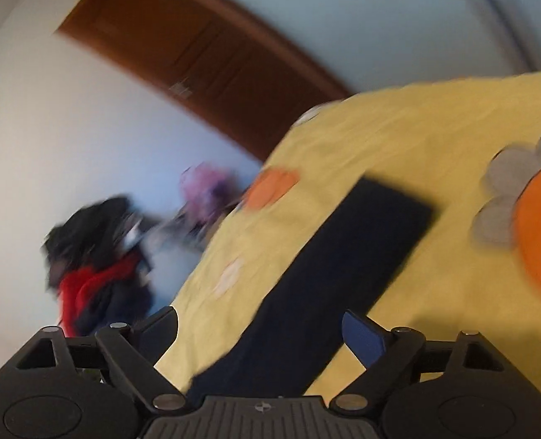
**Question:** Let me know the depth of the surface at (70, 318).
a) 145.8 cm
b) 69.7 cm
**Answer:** a) 145.8 cm

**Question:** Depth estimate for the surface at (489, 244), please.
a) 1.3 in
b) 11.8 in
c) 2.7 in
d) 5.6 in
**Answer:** d) 5.6 in

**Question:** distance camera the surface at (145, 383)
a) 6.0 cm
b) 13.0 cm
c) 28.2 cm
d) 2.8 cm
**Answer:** a) 6.0 cm

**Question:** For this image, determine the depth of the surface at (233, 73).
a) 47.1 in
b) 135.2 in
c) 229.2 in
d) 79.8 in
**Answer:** d) 79.8 in

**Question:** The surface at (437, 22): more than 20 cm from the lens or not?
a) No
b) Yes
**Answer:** b) Yes

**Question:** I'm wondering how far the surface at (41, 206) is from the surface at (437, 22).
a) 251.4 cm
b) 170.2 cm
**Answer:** a) 251.4 cm

